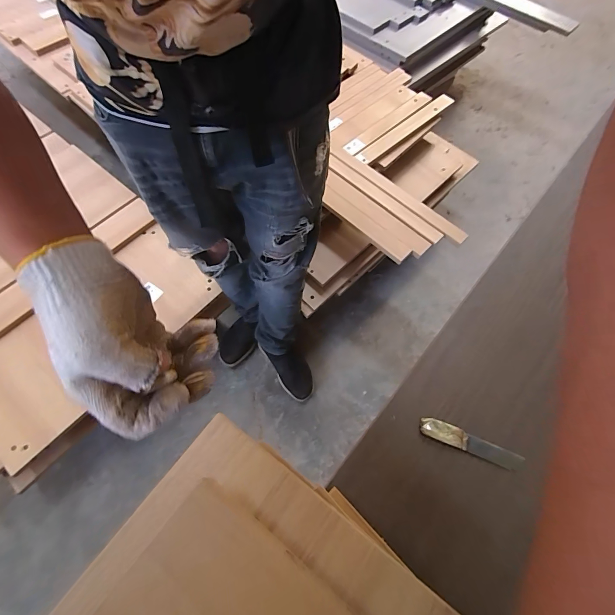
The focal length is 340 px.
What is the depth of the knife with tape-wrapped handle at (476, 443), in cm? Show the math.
Edge pixels: (419, 423), (521, 464)
Physical size ≈ 11.5 cm
Apparent size = sqrt((521 - 419)^2 + (464 - 423)^2) = 110 px
Distance from the camera = focal length * physical size / apparent size = 340 * 11.5 / 110 = 35.5 cm
